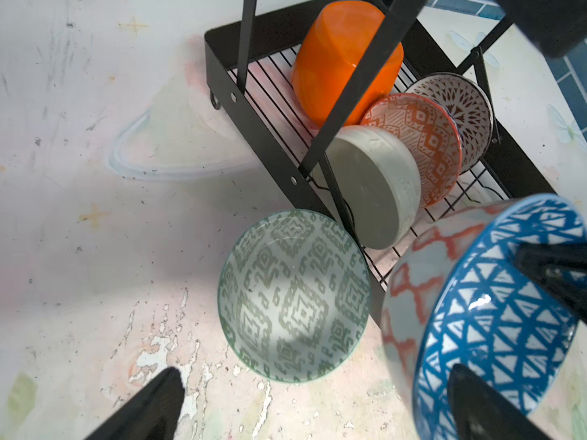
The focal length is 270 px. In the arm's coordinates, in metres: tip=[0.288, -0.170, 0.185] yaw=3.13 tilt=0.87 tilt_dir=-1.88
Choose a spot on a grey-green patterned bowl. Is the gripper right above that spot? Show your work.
Grey-green patterned bowl: pixel (294, 287)
Going straight down, the gripper lands at: (258, 352)
Gap right in the picture ≈ 0.026 m
Gap up in the picture ≈ 0.043 m
Picture right, in the arm's axes = (cos(yaw), sin(yaw)) = (cos(3.13), sin(3.13)) = (-1.000, 0.012)
Picture up, in the arm's axes = (-sin(yaw), cos(yaw)) = (-0.012, -1.000)
Move = gap right * picture right + gap up * picture up = 0.026 * (-1.000, 0.012) + 0.043 * (-0.012, -1.000) = (-0.027, -0.043) m
Target = tip + move = (0.288, -0.170) + (-0.027, -0.043) = (0.261, -0.213) m
Distance to move = sqrt((-0.027)^2 + (-0.043)^2) = 0.051 m
Lined up (within 0.02 m)? 0.051 >= 0.02, so no
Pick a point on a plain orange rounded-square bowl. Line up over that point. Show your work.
Plain orange rounded-square bowl: pixel (342, 31)
Going straight down, the gripper lands at: (258, 352)
Gap right in the picture ≈ 0.052 m
Gap up in the picture ≈ 0.253 m
Picture right, in the arm's axes = (cos(yaw), sin(yaw)) = (cos(3.13), sin(3.13)) = (-1.000, 0.012)
Picture up, in the arm's axes = (-sin(yaw), cos(yaw)) = (-0.012, -1.000)
Move = gap right * picture right + gap up * picture up = 0.052 * (-1.000, 0.012) + 0.253 * (-0.012, -1.000) = (-0.055, -0.252) m
Target = tip + move = (0.288, -0.170) + (-0.055, -0.252) = (0.233, -0.422) m
Distance to move = sqrt((-0.055)^2 + (-0.252)^2) = 0.258 m
Lined up before moving (within 0.02 m)? 0.258 >= 0.02, so no
